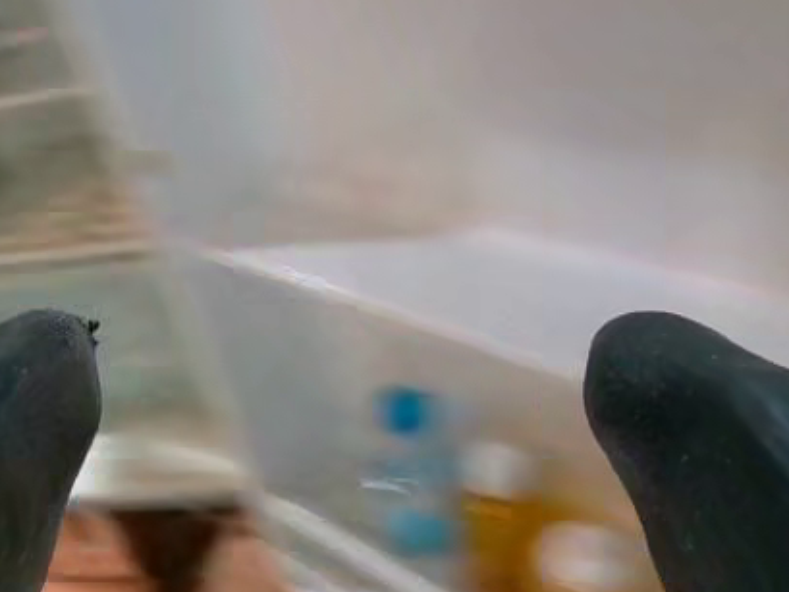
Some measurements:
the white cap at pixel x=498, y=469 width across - 31 millimeters.
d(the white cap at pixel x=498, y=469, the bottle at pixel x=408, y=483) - 67 millimeters.
